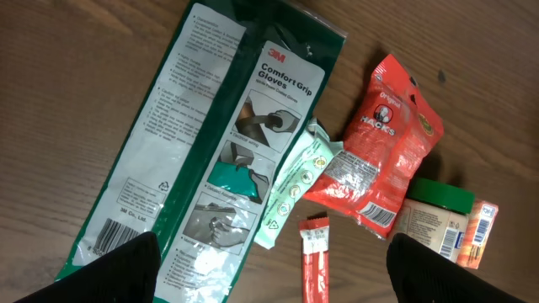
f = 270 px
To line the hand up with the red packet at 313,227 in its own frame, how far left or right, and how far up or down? The sideways and vertical offset from the gripper's axis to the red packet at 313,227 is 1.8 in right and 4.9 in down.
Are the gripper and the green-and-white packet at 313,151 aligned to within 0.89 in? no
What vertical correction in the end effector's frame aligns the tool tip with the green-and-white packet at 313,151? The up/down offset of the green-and-white packet at 313,151 from the tool axis, in the end effector's frame, is 1.6 in down.
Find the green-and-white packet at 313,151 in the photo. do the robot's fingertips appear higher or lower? In the photo, the robot's fingertips appear lower than the green-and-white packet at 313,151.
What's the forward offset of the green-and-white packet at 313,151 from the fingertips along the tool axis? Ignoring sideways offset, the green-and-white packet at 313,151 is ahead of the fingertips along the tool axis by 6.2 in.
